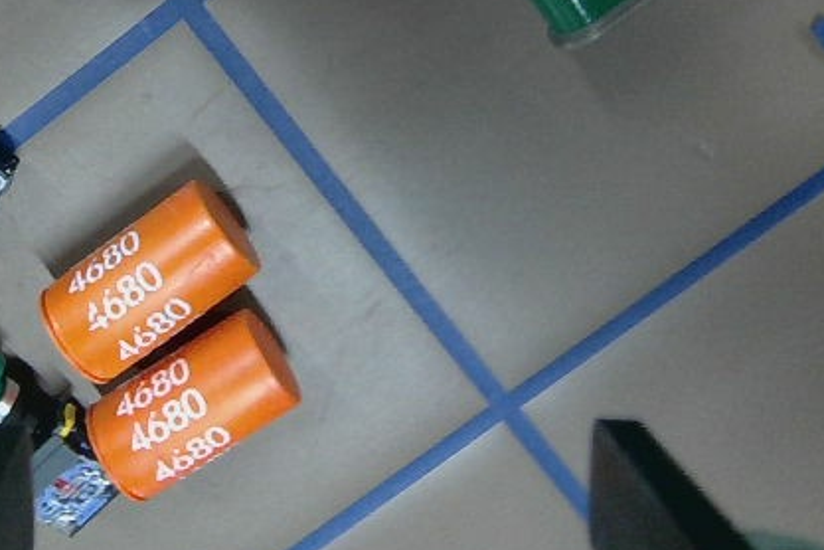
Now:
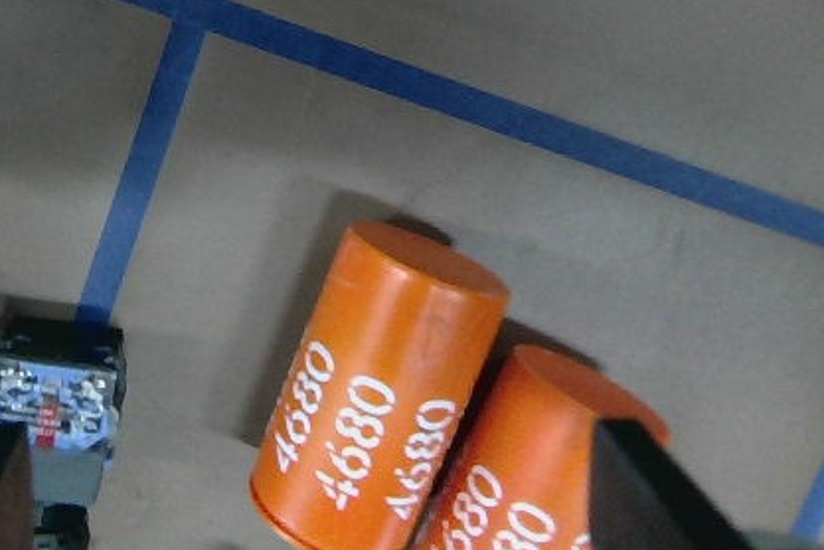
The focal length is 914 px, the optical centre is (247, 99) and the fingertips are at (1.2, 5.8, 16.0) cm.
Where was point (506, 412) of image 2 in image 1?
[216, 338]
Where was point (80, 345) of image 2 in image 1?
out of view
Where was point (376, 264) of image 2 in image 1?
[196, 207]
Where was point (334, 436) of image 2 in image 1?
[113, 288]
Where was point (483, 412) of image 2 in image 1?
[201, 334]
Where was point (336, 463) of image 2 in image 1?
[104, 303]
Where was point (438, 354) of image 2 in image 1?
[199, 275]
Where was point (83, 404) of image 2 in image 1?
out of view
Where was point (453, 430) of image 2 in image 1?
[180, 327]
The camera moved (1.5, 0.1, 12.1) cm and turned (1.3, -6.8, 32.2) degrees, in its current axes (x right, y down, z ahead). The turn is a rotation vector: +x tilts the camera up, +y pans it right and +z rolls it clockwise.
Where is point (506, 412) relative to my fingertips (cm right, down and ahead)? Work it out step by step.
Match in image 1: (216, 338)
Lens distortion: small
Corrected for the turn = (216, 338) rotated by (-1.3, 6.8, -32.2) degrees = (460, 311)
Disparity in y = 311 − 412 = -101 px
Pixels from centre = 311 − 99 = 212 px
Depth = (focal length × move down − pixels from centre × move ahead) / disparity = (914 × 0.1 − 212 × 12.1) / (-101) = (91.4 − 2565.2) / (-101) = -2473.8 / (-101) = 24.5 cm
Right of the camera = (x − centre x) × depth / focal length = (506 − 247) × 24.5 / 914 = 6.9 cm
Down from the camera = (y − centre y) × depth / focal length = (412 − 99) × 24.5 / 914 = 8.4 cm
Offset = (right, down, depth) − fingertips = (6.9, 8.4, 24.5) − (1.2, 5.8, 16.0) = (5.7, 2.6, 8.5) cm
Would closing now pinch that exact spot? no
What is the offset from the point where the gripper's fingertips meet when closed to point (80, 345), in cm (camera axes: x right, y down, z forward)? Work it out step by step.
Match in image 1: out of view, so can't triangulate
Depth ≈ 25.3 cm
Right of the camera = (x − centre x) × depth / focal length = (80 − 247) × 25.3 / 914 = -4.6 cm
Down from the camera = (y − centre y) × depth / focal length = (345 − 99) × 25.3 / 914 = 6.8 cm
Offset = (right, down, depth) − fingertips = (-4.6, 6.8, 25.3) − (1.2, 5.8, 16.0) = (-5.8, 1.0, 9.3) cm
Would closing now pinch that exact spot? no
